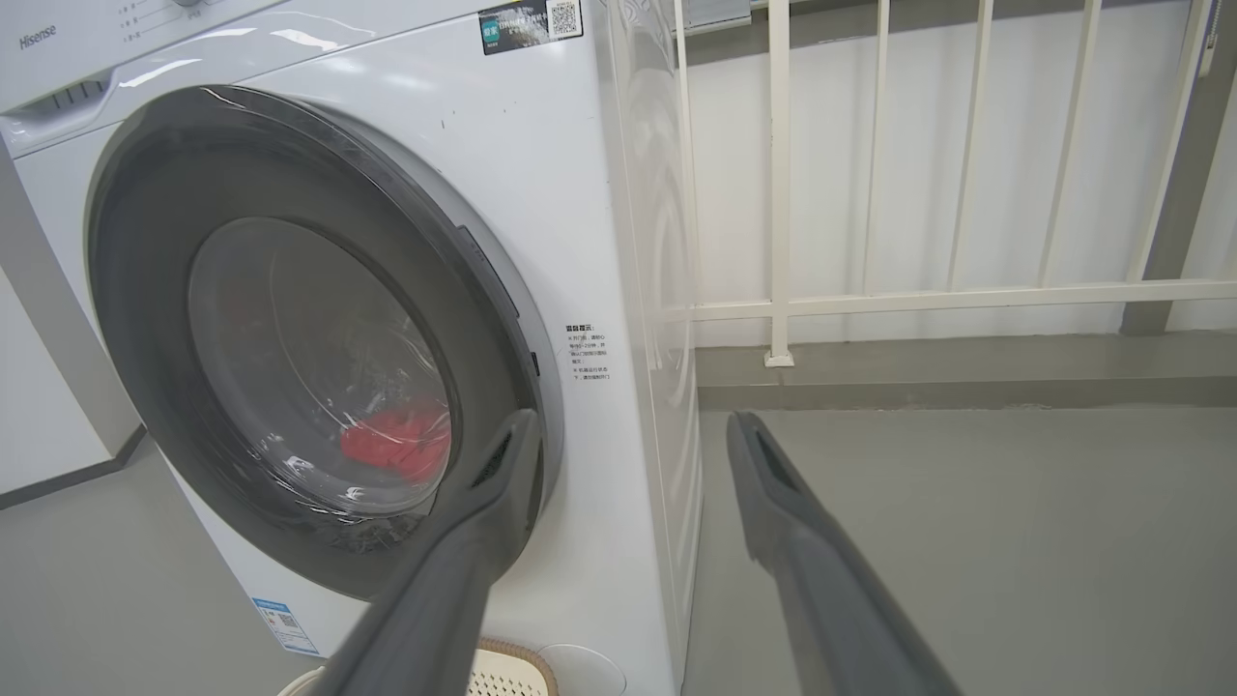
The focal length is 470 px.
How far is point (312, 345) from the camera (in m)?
0.525
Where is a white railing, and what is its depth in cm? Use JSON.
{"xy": [779, 307], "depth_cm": 125.6}
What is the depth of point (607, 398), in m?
0.381
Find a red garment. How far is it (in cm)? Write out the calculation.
Pixel: (397, 441)
Opposite edges: (386, 467), (410, 404)
Apparent size = √((410 − 386)² + (467 − 404)²) = 67 px
Real size ≈ 7.8 cm
Distance from the camera = focal length × real size / apparent size = 470 × 7.8 / 67 = 54.7 cm
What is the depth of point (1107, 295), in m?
1.059
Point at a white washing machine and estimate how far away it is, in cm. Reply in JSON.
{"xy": [354, 185], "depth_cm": 30.2}
